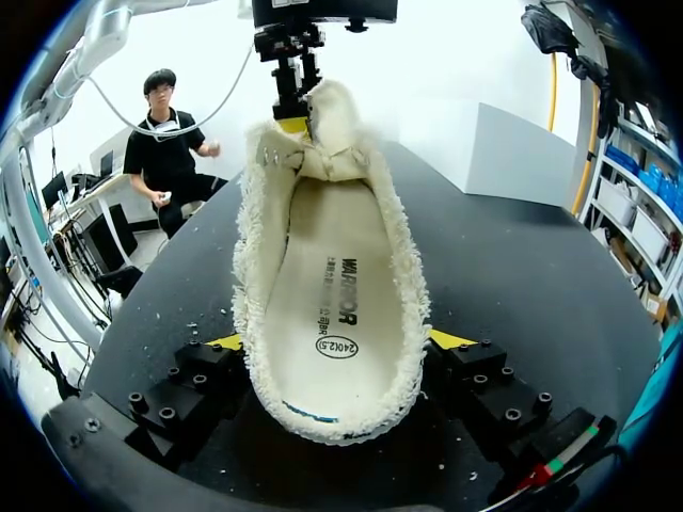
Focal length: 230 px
- camera-to-surface at (508, 200) distance: 288mm
- deeper object, the surface at (380, 371) vs the surface at (354, 284): the surface at (354, 284)
- point-to-point distance the surface at (240, 397)–the surface at (410, 361): 73mm
- the surface at (378, 378) distance from lens: 84mm
